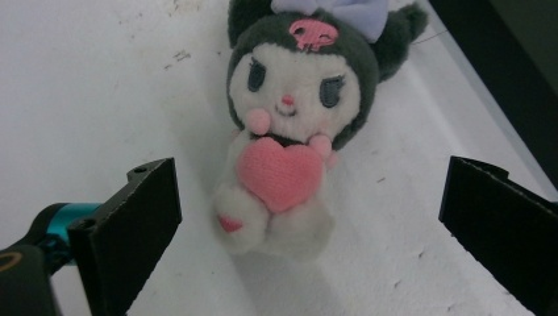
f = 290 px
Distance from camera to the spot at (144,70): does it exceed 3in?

yes

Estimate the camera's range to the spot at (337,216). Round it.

Estimated at 6in.

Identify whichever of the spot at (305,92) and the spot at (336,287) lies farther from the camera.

Probably the spot at (336,287).

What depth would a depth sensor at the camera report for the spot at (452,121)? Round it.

It's roughly 6in from the lens.

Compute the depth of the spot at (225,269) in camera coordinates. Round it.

6in, roughly.

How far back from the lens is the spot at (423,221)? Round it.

Somewhere near 6in.

